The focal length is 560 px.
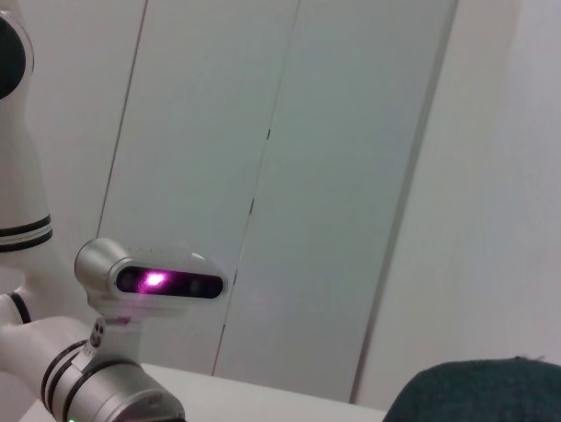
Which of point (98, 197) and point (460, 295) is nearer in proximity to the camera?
point (460, 295)

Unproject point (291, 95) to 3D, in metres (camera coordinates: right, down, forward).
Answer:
(0.021, -0.223, 1.077)

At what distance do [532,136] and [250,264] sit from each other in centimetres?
58.7

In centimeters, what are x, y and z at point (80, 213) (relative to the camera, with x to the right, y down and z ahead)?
(-38.7, 0.4, 109.2)

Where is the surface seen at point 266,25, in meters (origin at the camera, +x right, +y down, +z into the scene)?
(-0.027, -0.352, 1.062)

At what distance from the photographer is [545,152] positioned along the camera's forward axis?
2.181 ft

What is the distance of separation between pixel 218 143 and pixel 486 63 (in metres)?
0.499

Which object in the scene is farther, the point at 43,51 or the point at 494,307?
the point at 43,51

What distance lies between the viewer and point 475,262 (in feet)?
2.565

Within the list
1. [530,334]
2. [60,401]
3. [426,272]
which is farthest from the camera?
[426,272]

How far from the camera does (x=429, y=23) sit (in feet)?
3.505

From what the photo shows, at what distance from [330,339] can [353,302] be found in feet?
0.289

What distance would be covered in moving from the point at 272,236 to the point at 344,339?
0.255 meters

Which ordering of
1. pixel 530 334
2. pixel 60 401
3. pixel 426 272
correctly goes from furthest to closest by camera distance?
pixel 426 272 > pixel 530 334 > pixel 60 401

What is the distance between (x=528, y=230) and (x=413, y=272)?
13.02 inches

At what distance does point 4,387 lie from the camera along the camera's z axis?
4.209 feet

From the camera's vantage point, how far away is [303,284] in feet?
3.647

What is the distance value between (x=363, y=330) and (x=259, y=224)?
30.1 cm

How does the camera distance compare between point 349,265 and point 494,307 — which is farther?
point 349,265

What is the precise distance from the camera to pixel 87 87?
1058 mm

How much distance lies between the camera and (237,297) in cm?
111.3

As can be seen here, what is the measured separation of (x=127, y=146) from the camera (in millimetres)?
1074

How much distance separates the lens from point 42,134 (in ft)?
3.479
